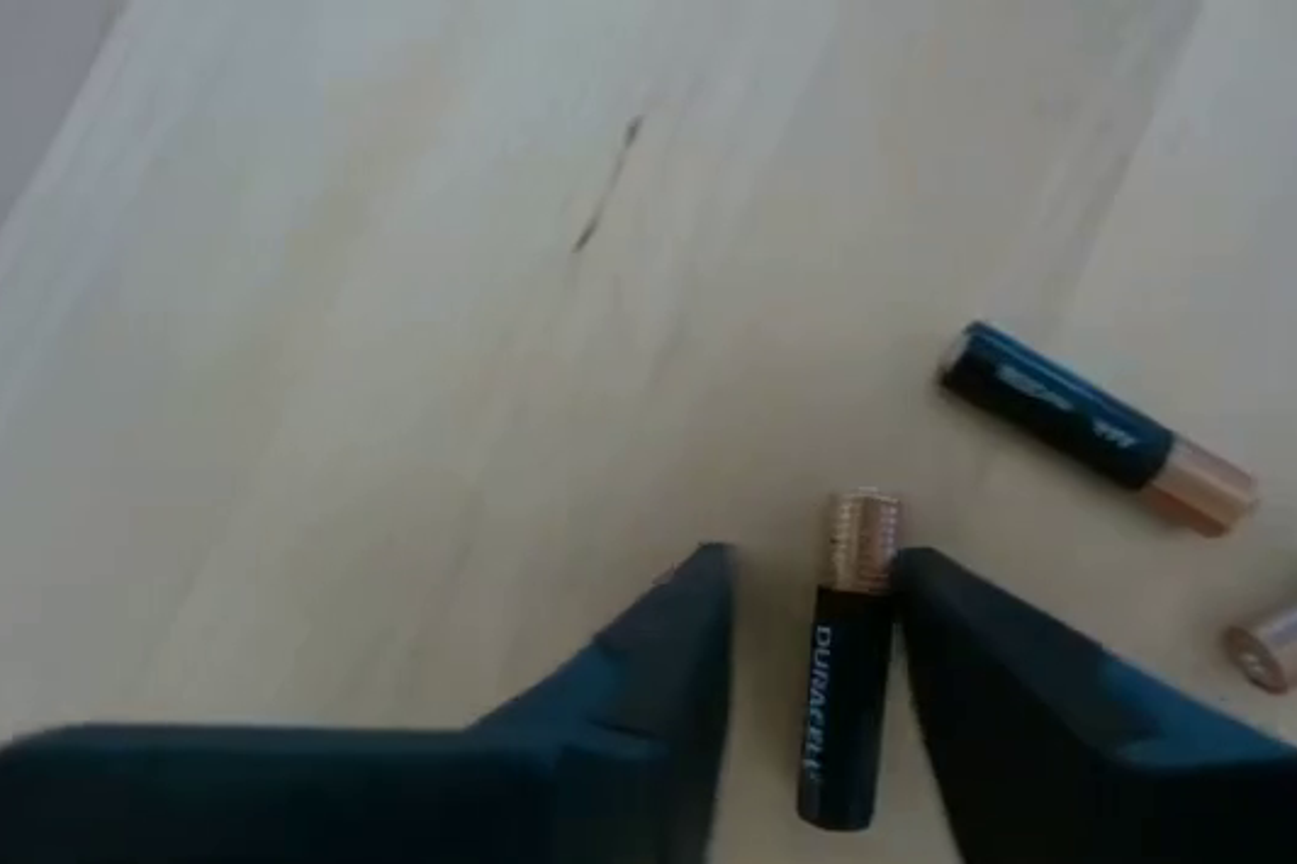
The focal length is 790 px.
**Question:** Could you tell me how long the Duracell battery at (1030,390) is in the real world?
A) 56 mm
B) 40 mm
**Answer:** B

